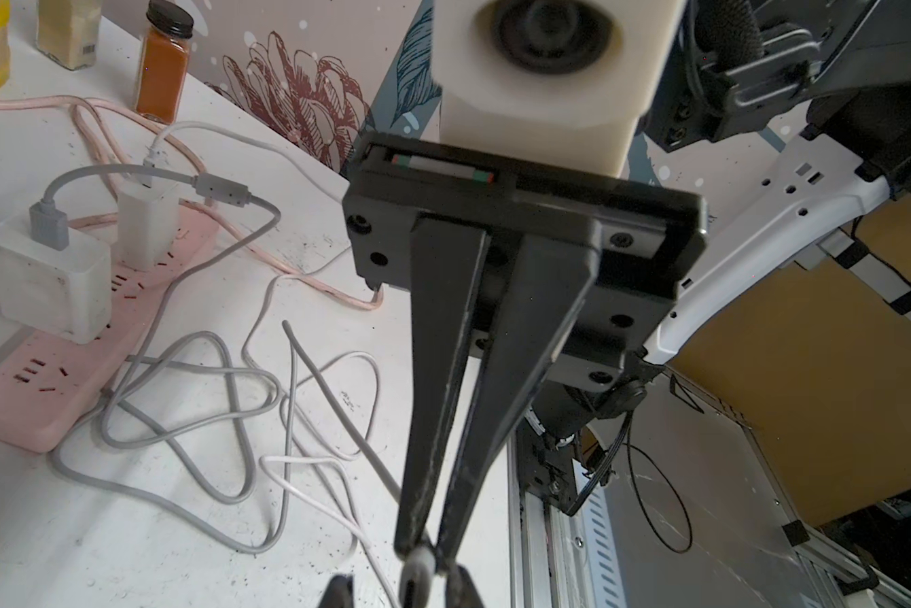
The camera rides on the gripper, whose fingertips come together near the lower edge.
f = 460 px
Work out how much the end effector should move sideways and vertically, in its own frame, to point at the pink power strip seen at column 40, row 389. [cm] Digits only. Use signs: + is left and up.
[+20.1, -5.7]
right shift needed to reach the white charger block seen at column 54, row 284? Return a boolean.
False
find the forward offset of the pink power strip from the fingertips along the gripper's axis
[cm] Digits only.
15.6
